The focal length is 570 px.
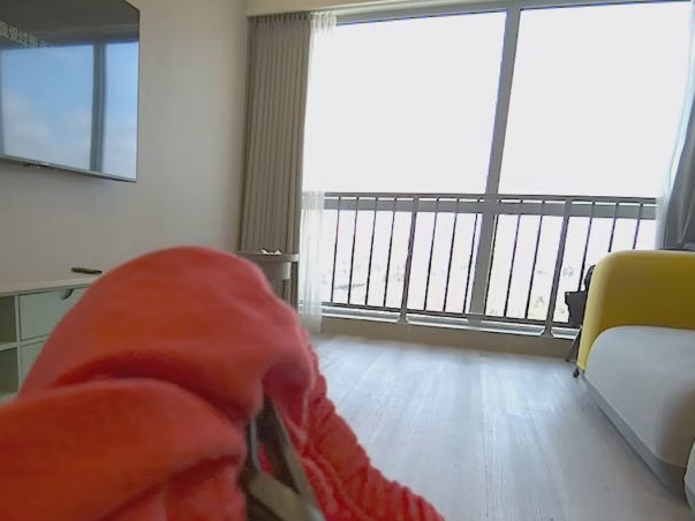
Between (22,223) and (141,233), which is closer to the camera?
(22,223)

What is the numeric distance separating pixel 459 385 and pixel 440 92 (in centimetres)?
179.4

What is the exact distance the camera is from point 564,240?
3.495 metres

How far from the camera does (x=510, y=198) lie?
3.542 meters

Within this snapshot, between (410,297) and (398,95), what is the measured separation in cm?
122.3

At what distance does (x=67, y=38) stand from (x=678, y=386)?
219.5cm

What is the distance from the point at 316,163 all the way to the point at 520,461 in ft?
7.546

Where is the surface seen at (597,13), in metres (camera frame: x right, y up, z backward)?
(1.279, 1.289, -3.442)

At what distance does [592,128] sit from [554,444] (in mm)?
2043

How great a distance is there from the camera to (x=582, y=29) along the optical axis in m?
3.457

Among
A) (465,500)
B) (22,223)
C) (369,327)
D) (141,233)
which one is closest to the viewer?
(465,500)

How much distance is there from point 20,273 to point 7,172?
0.354m

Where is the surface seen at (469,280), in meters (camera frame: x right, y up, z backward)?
(0.698, -0.130, -3.603)

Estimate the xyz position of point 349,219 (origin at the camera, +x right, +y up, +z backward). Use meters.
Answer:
(0.004, 0.252, -3.722)

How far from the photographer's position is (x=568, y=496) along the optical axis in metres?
1.617

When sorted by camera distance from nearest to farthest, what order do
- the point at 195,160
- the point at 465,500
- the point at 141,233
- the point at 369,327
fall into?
the point at 465,500
the point at 141,233
the point at 195,160
the point at 369,327

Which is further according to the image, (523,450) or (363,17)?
(363,17)

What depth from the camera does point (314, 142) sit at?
3.612 metres

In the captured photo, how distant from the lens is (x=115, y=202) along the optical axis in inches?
93.42

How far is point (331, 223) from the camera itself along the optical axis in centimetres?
374.1

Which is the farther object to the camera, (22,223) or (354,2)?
(354,2)

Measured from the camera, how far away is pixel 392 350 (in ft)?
10.773

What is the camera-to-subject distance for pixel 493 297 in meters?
3.586
